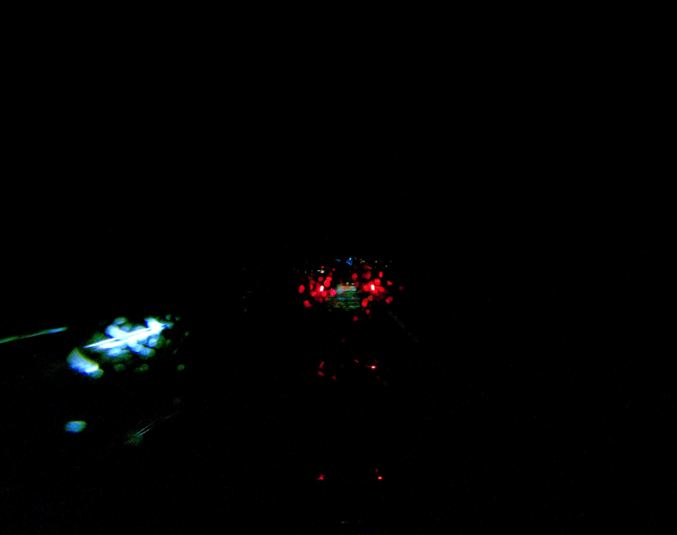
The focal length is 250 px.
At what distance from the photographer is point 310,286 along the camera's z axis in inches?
293

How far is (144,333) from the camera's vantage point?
13.3 ft

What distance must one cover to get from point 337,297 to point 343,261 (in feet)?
3.59

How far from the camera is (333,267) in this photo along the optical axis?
24.2 ft

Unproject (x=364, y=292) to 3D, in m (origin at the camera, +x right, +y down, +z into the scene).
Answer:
(0.61, 0.75, 7.37)

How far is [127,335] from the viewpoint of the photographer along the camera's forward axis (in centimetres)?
406

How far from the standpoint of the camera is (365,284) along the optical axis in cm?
739

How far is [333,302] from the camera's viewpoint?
24.2 ft

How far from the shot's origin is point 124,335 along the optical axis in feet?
13.3

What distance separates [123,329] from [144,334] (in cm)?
38

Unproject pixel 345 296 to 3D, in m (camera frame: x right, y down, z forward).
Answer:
(0.07, 0.88, 7.37)

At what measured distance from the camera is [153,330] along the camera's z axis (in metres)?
4.15

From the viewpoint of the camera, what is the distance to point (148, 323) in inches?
163

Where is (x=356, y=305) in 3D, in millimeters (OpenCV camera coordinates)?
(377, 1132, 7337)
